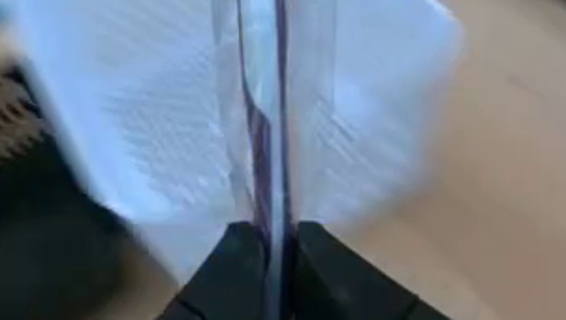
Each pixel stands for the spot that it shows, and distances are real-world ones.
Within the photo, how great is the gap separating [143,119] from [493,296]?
0.662ft

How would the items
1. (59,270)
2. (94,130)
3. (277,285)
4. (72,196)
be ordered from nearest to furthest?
(277,285), (94,130), (59,270), (72,196)

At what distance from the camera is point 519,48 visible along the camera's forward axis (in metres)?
0.338

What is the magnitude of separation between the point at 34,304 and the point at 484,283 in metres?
0.194

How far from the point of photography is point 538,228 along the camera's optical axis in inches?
10.63

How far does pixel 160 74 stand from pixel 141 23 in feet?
0.107

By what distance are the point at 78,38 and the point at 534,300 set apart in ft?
0.868

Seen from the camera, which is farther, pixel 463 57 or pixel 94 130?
pixel 463 57

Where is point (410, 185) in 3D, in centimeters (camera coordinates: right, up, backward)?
(5.7, -1.2, -28.8)

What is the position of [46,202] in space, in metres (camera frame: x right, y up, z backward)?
(-0.130, -0.023, -0.320)

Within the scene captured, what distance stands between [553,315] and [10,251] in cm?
25.1

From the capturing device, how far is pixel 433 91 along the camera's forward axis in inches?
9.34

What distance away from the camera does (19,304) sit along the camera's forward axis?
0.282 m

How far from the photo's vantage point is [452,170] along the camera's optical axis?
0.970 feet

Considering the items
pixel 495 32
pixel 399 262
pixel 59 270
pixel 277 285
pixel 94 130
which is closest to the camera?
pixel 277 285

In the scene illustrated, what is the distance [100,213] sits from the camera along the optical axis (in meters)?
0.310

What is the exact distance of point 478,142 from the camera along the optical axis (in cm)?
30.3

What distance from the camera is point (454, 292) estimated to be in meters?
0.257

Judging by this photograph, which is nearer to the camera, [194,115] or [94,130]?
[94,130]

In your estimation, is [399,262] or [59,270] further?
[59,270]

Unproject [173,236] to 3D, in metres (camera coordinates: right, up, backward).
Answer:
(-0.038, -0.026, -0.208)

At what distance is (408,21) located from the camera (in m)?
0.247

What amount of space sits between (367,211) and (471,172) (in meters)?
0.053
